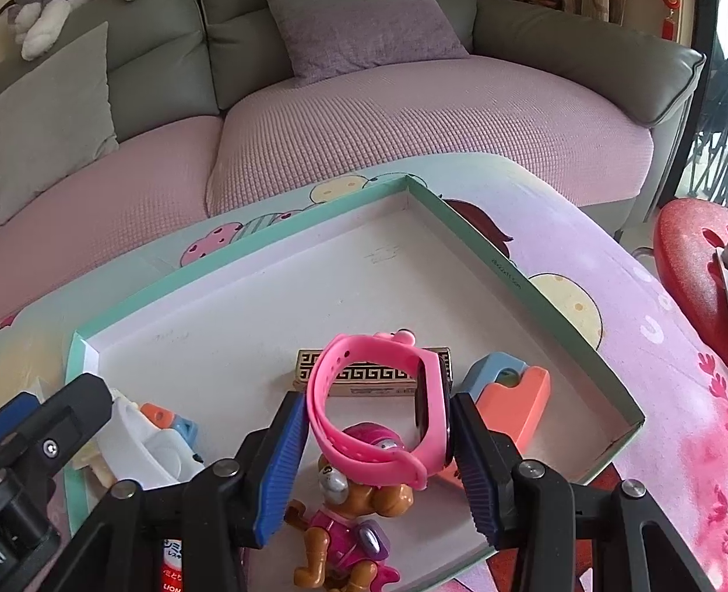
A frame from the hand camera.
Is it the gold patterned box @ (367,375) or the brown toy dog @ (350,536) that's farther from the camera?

The gold patterned box.

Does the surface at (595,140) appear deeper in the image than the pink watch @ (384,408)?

Yes.

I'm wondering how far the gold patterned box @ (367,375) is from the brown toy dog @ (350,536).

3.1 inches.

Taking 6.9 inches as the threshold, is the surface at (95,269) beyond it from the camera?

Yes.

